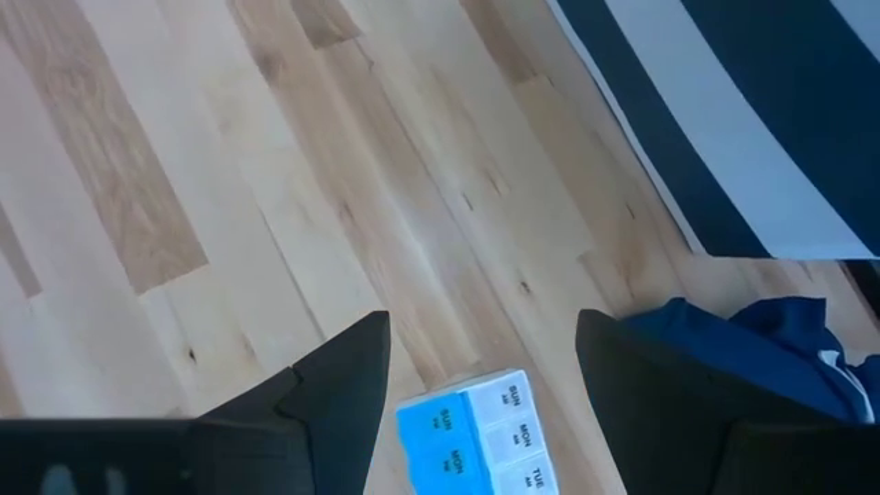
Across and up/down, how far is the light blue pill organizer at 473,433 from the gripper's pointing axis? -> right 0.4 in, then down 6.0 in
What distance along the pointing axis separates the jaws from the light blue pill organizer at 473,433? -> 5.0 in
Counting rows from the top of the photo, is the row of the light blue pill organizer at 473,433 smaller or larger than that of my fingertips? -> larger
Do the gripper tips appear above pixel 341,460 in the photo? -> yes
